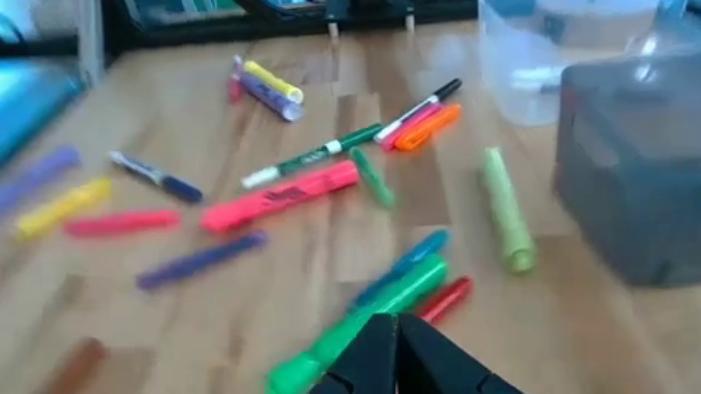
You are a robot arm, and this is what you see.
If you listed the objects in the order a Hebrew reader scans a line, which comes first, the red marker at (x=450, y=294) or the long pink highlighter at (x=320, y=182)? the red marker
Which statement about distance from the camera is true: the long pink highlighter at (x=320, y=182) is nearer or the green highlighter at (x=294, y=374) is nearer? the green highlighter is nearer
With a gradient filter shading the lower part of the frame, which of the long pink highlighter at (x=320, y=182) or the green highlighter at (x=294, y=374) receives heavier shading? the green highlighter
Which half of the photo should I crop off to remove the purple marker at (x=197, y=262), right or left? left
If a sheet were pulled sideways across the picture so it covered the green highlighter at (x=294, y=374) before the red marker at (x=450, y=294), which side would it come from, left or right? left
